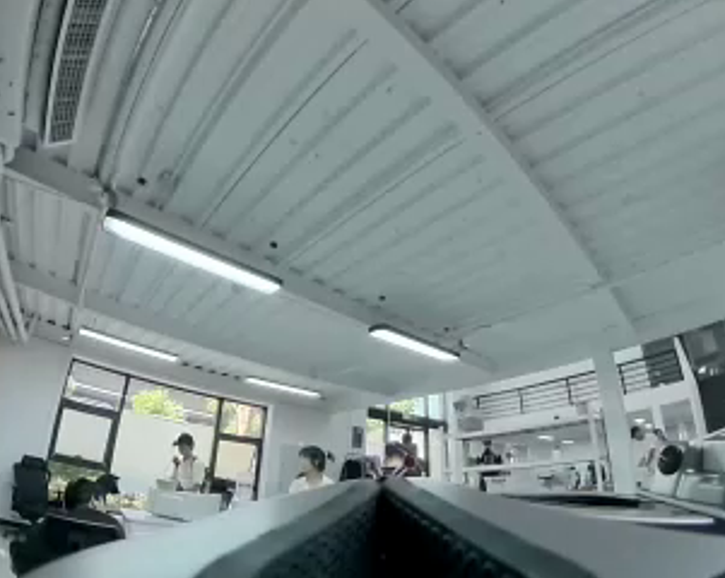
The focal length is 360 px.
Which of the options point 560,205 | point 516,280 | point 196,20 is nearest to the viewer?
point 196,20

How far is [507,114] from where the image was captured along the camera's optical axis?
164.1 centimetres

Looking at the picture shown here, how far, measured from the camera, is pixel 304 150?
6.311 feet

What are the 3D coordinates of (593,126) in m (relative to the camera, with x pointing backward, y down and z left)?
(-1.623, -0.859, -1.204)

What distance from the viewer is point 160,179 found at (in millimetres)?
2098

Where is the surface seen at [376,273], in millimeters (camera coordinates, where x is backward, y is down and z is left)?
(-2960, -128, -118)

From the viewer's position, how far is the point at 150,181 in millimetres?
2111

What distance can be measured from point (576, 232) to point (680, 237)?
922 millimetres

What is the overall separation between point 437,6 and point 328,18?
440mm

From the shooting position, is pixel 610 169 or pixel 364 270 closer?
pixel 610 169

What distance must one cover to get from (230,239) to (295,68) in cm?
147.5

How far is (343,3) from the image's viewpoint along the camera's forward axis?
110.8cm

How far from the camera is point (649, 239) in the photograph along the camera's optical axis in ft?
7.59

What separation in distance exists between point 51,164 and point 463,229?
2.75 metres

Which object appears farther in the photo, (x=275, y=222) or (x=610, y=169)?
(x=275, y=222)

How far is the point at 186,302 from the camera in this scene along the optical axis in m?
3.52

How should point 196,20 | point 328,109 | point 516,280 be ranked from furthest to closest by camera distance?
1. point 516,280
2. point 328,109
3. point 196,20

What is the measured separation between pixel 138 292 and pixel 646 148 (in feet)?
14.18

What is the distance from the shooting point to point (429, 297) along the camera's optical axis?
320.1 centimetres

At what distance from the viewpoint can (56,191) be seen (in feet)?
6.01

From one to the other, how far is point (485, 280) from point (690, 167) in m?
1.70

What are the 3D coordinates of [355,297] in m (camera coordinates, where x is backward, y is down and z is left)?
(-3.296, 0.077, 0.066)

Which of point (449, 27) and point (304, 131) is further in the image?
point (304, 131)
